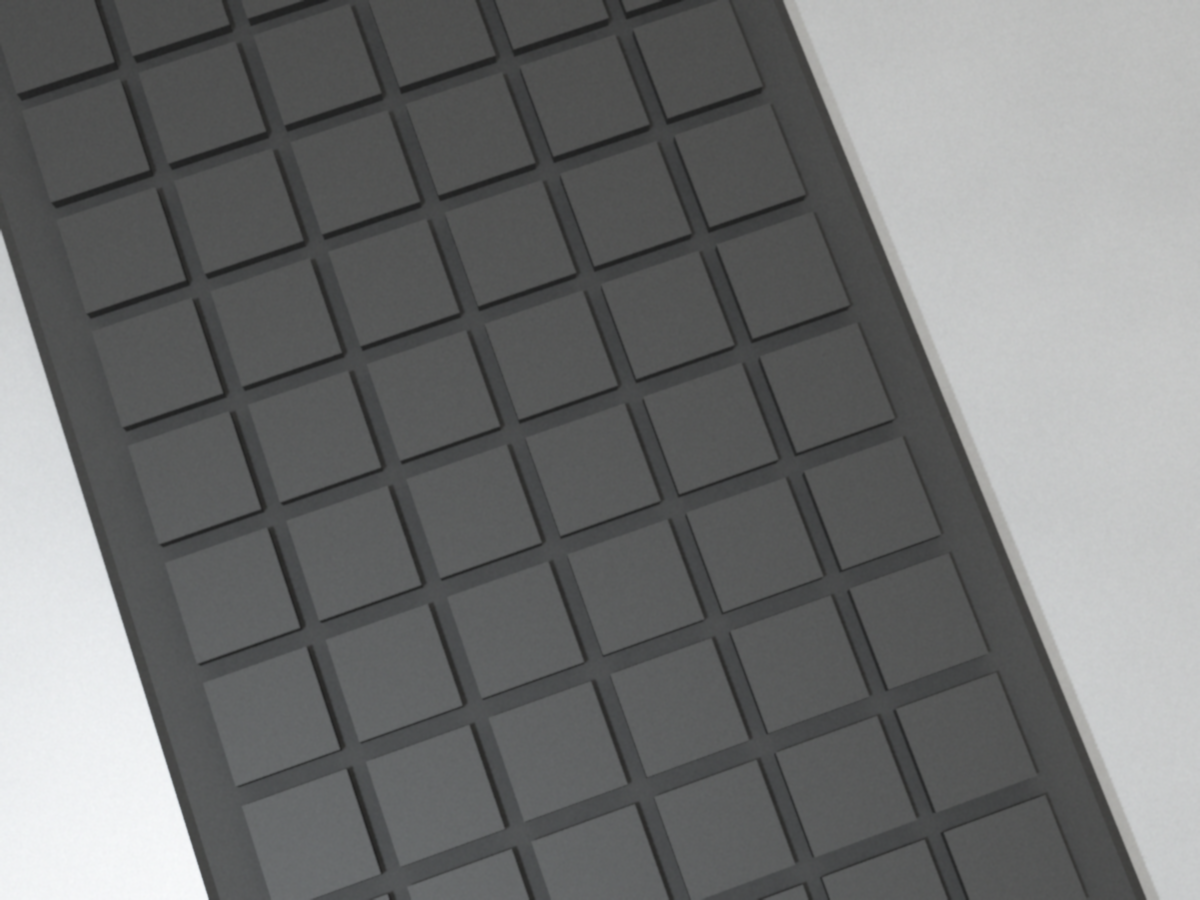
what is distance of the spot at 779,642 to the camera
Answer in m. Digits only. 0.294
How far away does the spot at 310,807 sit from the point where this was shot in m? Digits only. 0.289
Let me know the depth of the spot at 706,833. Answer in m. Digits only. 0.289
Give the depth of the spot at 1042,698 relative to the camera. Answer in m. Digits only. 0.296
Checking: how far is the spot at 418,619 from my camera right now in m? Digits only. 0.295
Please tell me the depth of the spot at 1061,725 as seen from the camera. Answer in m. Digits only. 0.295
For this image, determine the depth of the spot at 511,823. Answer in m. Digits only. 0.292
